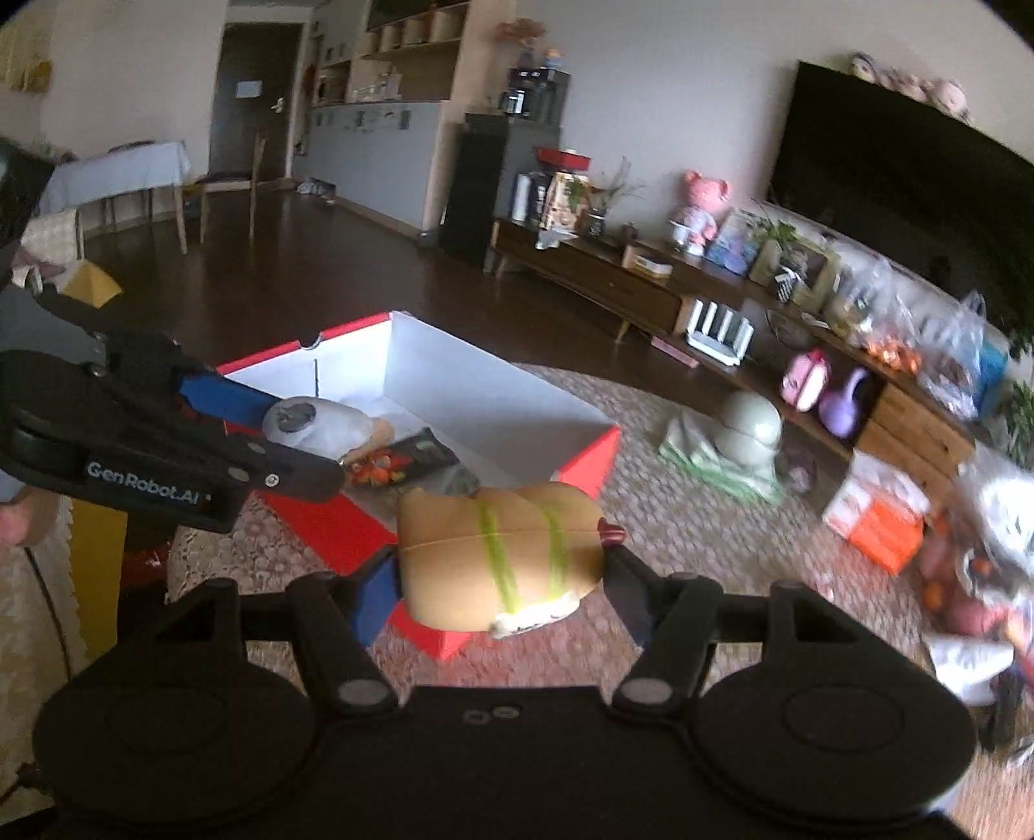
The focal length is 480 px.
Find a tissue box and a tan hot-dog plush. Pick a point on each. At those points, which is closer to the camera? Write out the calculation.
Tissue box: pixel (877, 508), depth ≈ 44.2 cm
Tan hot-dog plush: pixel (497, 561), depth ≈ 12.6 cm
Comparison: 12.6 < 44.2
Closer to the camera: tan hot-dog plush
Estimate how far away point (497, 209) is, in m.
2.384
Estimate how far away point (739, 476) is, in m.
0.536
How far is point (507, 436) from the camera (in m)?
0.464
